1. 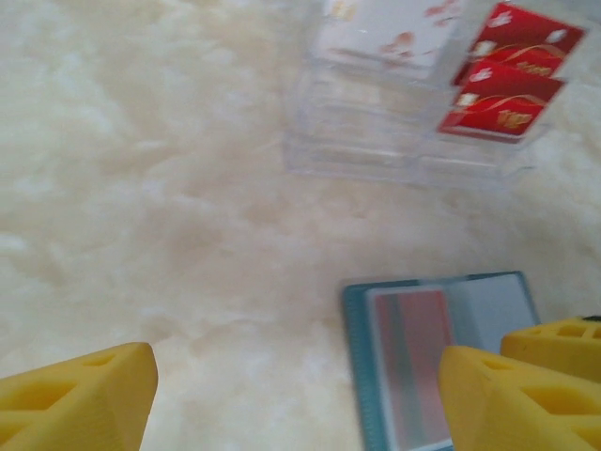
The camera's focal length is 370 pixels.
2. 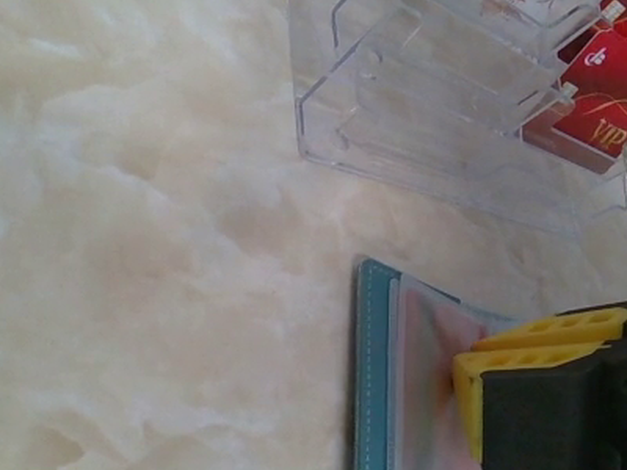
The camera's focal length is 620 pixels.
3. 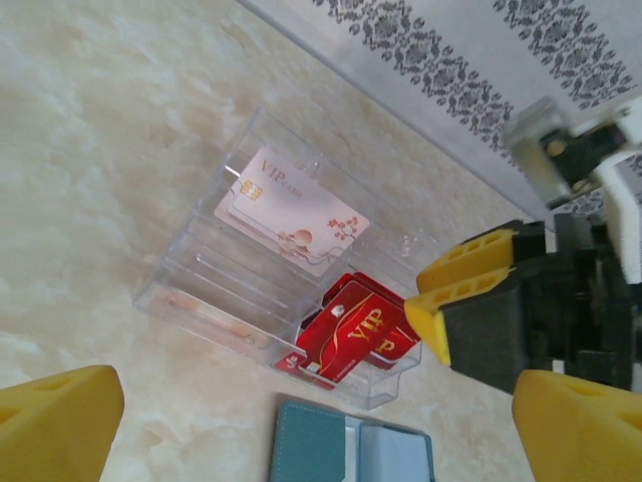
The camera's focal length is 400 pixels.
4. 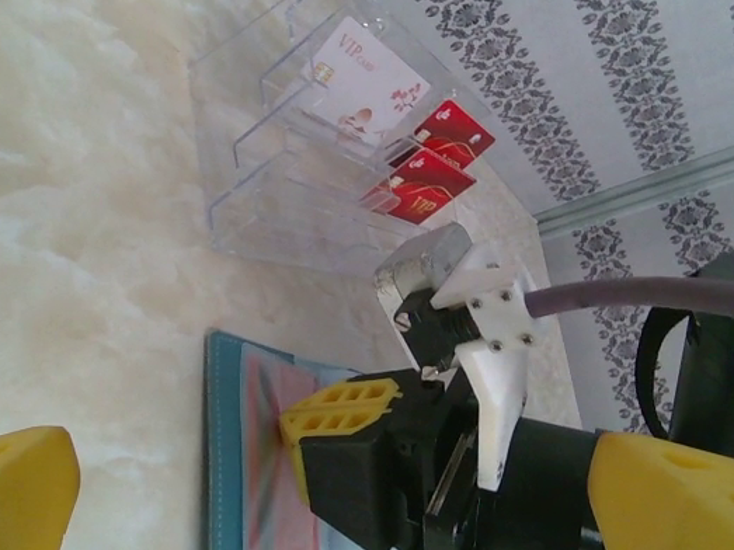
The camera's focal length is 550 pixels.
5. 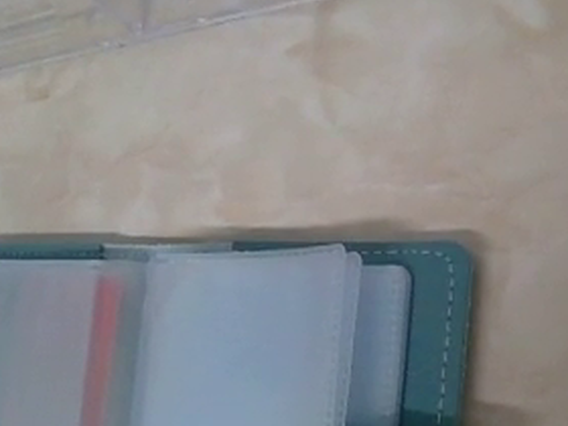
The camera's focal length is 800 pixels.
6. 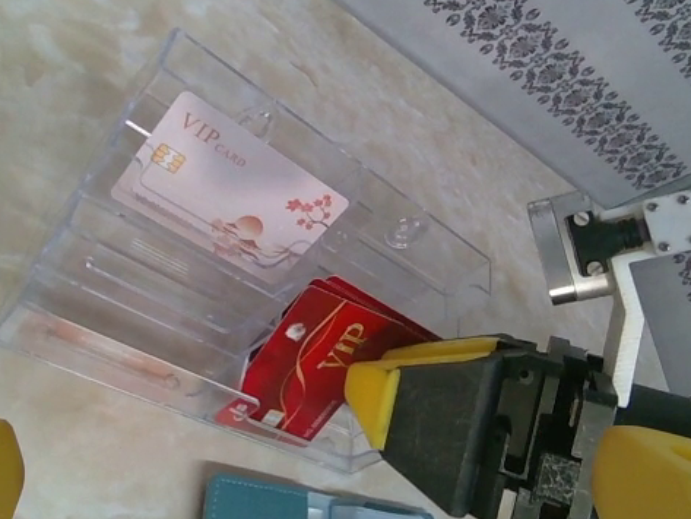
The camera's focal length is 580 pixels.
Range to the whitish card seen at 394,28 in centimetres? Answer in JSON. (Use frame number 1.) {"value_cm": 22.0}
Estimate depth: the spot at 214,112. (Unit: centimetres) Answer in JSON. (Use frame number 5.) {"value_cm": 20.8}
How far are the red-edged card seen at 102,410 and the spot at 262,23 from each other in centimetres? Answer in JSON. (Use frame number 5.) {"value_cm": 10.2}
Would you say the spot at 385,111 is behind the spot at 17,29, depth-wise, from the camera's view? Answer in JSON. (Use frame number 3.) {"value": true}
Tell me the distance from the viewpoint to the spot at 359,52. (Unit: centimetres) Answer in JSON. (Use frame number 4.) {"value_cm": 25.3}
